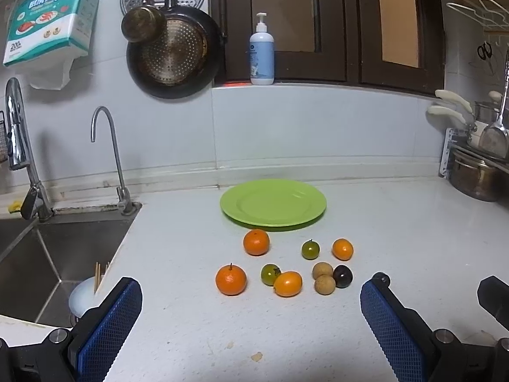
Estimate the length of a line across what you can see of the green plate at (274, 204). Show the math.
Physical span ≈ 21.5 cm
Edge pixels: (219, 205), (326, 205)
Apparent span = 326 - 219 = 107 px
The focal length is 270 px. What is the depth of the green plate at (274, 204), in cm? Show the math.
Depth = focal length · physical span / apparent span = 270 · 21.5 / 107 = 54.3 cm
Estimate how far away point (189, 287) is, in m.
0.35
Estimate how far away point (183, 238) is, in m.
0.46
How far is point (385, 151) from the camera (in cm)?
68.6
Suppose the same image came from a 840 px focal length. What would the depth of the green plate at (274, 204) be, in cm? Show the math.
Depth = focal length · physical span / apparent span = 840 · 21.5 / 107 = 168.8 cm
